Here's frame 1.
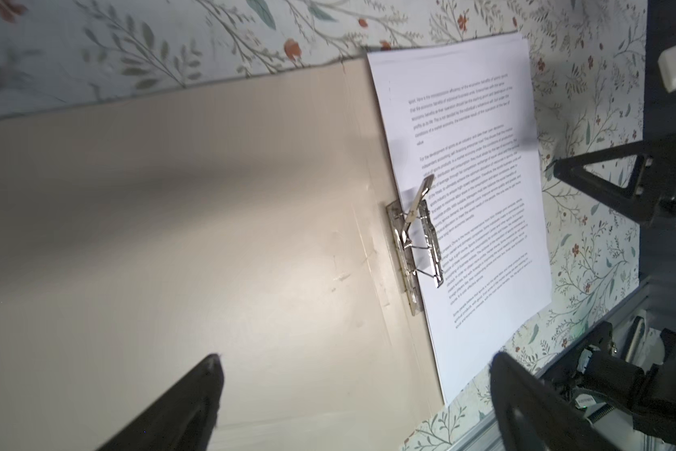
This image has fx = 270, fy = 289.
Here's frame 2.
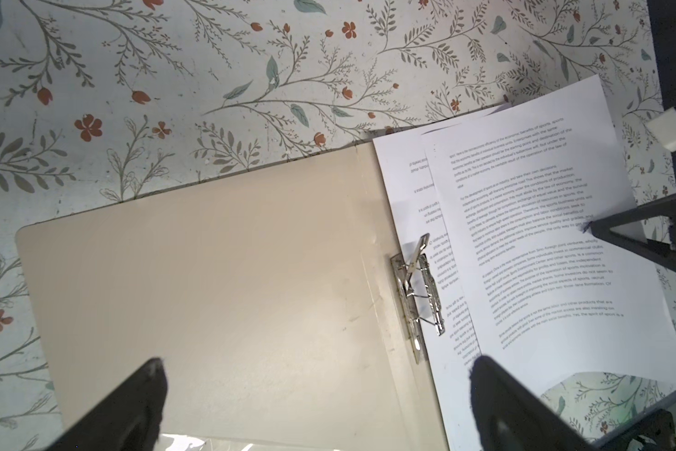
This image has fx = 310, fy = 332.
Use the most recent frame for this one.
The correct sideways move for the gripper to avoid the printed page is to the left.
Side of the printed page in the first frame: right.
